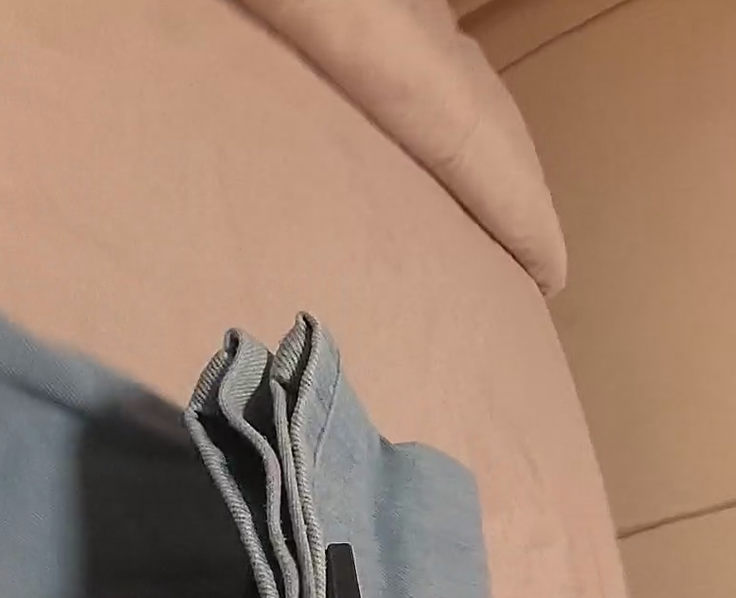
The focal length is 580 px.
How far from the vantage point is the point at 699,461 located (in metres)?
0.954

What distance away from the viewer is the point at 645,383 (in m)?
1.063

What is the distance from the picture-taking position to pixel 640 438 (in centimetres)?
102.7

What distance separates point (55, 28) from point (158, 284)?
5.38 inches

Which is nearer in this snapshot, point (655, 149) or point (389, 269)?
point (389, 269)

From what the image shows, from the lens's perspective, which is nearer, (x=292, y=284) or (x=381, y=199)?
(x=292, y=284)

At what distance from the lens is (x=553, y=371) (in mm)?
671

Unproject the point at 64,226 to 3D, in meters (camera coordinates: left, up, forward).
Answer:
(0.099, 0.027, 0.177)

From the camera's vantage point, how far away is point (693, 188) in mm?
1148

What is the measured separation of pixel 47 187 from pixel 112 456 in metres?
0.100

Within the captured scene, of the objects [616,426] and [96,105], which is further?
[616,426]

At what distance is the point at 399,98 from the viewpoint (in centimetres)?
47.9

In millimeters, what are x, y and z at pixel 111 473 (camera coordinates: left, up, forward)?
(65, -42, 134)

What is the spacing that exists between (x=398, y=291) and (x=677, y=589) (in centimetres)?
89.6

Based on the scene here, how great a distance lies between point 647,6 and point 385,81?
128.7cm

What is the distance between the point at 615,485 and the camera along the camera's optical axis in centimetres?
101.5

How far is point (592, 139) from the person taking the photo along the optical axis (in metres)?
1.297

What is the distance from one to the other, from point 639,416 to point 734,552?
1.061ft

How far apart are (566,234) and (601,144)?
0.817 feet

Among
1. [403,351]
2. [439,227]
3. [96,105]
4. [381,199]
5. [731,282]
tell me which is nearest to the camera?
[96,105]

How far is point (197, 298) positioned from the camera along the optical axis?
21.6 cm

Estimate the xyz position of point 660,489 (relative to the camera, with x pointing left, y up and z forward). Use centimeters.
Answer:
(-55.8, -32.9, 96.9)

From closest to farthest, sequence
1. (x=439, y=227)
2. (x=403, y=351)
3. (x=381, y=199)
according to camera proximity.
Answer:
(x=403, y=351) → (x=381, y=199) → (x=439, y=227)
